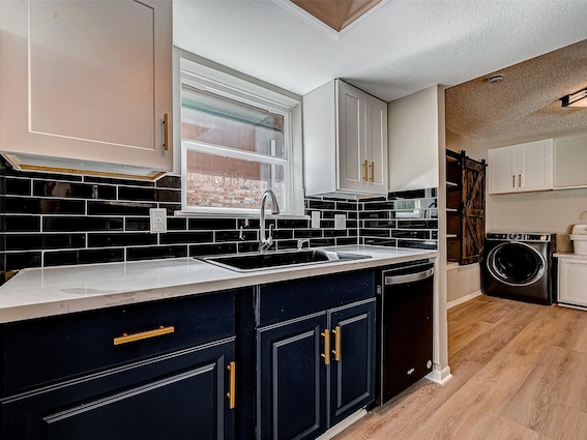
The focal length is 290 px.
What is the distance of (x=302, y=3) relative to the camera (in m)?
1.39

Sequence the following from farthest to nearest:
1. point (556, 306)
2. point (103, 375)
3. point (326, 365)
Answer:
point (556, 306)
point (326, 365)
point (103, 375)

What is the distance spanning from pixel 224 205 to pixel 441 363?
6.07 feet

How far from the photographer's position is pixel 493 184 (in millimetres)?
4609

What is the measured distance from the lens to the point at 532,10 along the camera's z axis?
141 cm

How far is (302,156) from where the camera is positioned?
2.28 m

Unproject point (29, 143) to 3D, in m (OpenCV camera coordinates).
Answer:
(-0.87, -0.25, 0.93)

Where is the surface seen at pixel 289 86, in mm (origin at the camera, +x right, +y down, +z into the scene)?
(-33, -962, 2124)

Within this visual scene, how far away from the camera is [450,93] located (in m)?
2.83

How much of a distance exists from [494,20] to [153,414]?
219 cm

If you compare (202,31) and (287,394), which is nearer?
(287,394)

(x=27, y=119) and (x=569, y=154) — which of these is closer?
(x=27, y=119)

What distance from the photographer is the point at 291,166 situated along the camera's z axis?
2.29m

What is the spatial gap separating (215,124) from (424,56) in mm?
1334

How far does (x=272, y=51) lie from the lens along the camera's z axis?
5.47ft

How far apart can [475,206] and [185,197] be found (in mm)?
3734

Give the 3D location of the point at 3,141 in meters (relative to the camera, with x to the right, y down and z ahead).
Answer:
(-0.93, -0.25, 0.90)

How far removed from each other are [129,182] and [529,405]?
262 centimetres

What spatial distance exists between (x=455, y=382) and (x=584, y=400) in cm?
70

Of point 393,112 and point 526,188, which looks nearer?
point 393,112

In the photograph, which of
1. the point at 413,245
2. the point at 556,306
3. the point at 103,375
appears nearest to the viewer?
the point at 103,375

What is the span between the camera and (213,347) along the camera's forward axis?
104cm

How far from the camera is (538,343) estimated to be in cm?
276
